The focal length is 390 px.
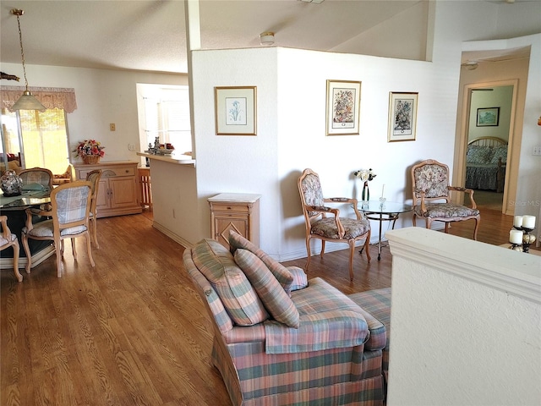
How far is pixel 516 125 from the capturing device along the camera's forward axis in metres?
6.14

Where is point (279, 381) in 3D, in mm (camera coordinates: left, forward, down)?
(-42, 1850, 840)

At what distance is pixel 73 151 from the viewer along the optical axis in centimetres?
652

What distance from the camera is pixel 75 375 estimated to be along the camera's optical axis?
7.57 ft

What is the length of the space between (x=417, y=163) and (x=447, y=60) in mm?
1353

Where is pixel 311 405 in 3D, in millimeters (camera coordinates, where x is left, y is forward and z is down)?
(-198, 1887, 975)

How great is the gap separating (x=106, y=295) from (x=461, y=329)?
3138 millimetres

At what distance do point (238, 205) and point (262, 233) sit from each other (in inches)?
23.1

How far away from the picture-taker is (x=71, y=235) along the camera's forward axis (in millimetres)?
3994

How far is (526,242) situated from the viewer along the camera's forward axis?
261cm

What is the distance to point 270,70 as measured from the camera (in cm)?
392

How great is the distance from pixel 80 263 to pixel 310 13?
4.24 meters

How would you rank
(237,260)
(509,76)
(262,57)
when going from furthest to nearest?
(509,76) > (262,57) > (237,260)

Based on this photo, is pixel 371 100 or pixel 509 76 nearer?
pixel 371 100

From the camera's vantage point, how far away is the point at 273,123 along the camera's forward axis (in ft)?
13.2

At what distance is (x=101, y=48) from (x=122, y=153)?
1.91m

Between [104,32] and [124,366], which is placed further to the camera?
[104,32]

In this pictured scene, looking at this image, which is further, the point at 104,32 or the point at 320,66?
the point at 104,32

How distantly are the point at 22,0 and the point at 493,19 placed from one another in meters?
5.77

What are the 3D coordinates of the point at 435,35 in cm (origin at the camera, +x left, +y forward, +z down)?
(-205, 486, -207)

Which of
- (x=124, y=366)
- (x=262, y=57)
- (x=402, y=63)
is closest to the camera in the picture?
(x=124, y=366)

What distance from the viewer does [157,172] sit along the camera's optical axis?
5434 millimetres

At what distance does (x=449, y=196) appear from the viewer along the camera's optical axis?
5020 millimetres
